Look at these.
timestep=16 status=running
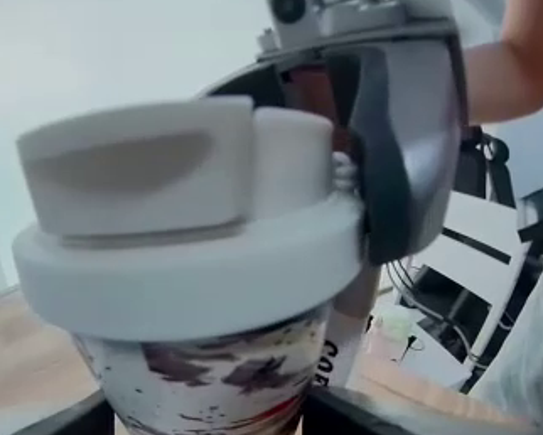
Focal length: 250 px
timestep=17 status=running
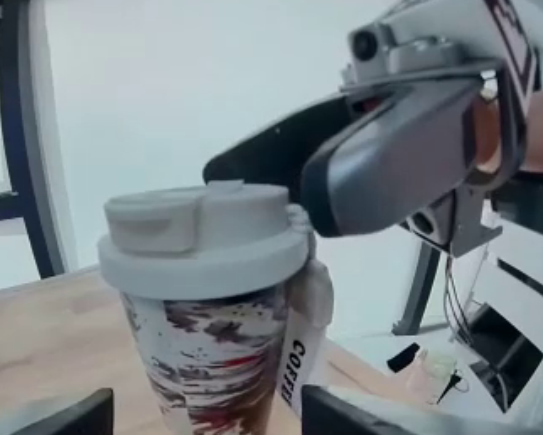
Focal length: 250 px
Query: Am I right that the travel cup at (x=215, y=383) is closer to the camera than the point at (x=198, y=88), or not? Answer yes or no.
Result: yes
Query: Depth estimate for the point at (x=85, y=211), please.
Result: The distance from the camera to the point at (x=85, y=211) is 82.7cm.
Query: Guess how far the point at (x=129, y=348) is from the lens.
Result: From the look of it, the point at (x=129, y=348) is 23.8cm from the camera.
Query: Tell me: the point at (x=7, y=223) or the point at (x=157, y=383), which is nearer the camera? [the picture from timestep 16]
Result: Out of the point at (x=7, y=223) and the point at (x=157, y=383), closest to the camera is the point at (x=157, y=383).
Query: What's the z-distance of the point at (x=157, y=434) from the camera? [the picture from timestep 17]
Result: The point at (x=157, y=434) lies at roughly 14.4cm from the camera.
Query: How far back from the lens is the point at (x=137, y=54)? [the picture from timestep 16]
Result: The point at (x=137, y=54) sits 72.5cm from the camera.
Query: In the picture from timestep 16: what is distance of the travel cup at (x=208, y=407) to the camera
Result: Seen from the camera, the travel cup at (x=208, y=407) lies at a depth of 5.5cm.
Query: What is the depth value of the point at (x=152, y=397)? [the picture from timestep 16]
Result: From where the picture was taken, the point at (x=152, y=397) is about 5.2cm away.
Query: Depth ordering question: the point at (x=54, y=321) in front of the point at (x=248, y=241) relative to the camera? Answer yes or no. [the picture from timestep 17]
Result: no
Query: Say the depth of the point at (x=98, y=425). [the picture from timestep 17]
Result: The point at (x=98, y=425) has a depth from the camera of 4.8cm.
